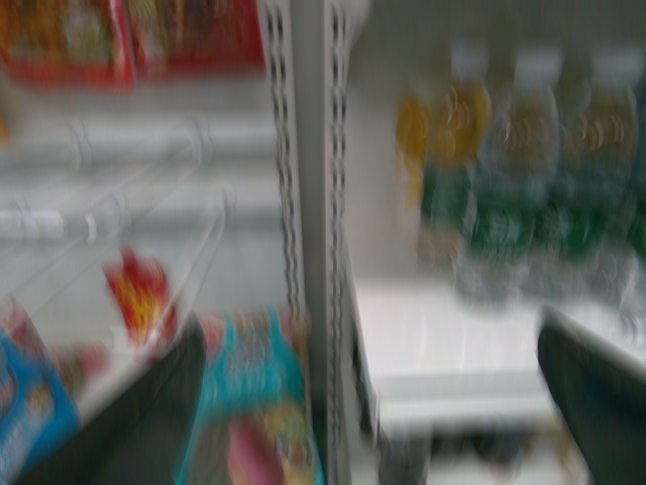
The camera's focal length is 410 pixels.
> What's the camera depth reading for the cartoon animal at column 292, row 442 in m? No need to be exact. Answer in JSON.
{"result_m": 0.49}
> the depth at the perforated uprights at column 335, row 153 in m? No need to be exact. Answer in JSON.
{"result_m": 0.57}
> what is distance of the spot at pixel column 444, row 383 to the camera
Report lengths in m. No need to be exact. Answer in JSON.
{"result_m": 0.32}
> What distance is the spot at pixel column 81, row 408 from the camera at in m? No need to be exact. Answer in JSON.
{"result_m": 0.59}
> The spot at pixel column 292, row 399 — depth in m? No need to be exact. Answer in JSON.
{"result_m": 0.55}
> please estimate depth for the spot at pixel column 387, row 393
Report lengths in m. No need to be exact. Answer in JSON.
{"result_m": 0.32}
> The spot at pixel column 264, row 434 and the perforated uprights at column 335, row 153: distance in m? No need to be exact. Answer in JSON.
{"result_m": 0.38}
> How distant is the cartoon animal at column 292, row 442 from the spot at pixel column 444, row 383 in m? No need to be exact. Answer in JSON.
{"result_m": 0.25}
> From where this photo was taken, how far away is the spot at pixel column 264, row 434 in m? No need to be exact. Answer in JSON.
{"result_m": 0.49}
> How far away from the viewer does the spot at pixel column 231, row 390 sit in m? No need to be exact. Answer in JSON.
{"result_m": 0.56}
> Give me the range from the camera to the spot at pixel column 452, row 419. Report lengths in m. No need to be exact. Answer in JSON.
{"result_m": 0.32}
